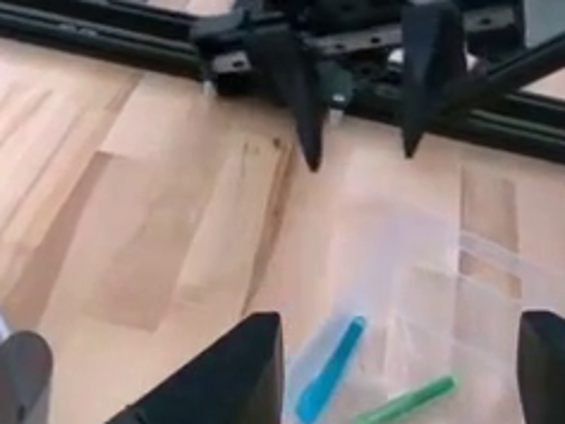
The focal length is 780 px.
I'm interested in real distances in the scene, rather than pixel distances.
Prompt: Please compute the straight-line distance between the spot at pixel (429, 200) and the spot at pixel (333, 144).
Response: Around 9.3 centimetres.

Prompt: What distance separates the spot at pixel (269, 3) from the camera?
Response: Around 44.0 centimetres.

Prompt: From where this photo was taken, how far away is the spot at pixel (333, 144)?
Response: Around 64.0 centimetres.

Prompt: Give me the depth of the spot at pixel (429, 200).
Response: Around 60.6 centimetres.

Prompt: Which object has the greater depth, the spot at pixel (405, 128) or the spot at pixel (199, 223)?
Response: The spot at pixel (199, 223).

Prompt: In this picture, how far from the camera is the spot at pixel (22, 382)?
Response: Around 38.3 centimetres.

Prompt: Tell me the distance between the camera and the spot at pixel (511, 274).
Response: Around 55.5 centimetres.

